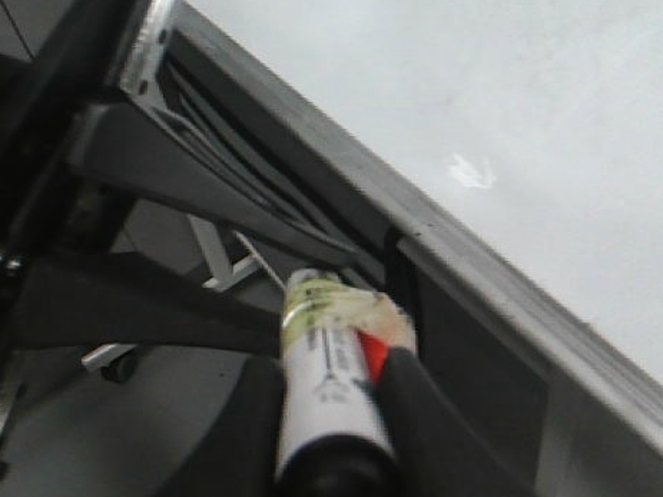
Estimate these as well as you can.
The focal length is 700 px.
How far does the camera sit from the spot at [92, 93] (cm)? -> approximately 18.2 centimeters
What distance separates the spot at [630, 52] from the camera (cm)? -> approximately 26.6 centimeters
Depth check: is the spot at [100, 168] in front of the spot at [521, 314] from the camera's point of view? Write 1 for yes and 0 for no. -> 1
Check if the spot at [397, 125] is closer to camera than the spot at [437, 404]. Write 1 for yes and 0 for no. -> 0
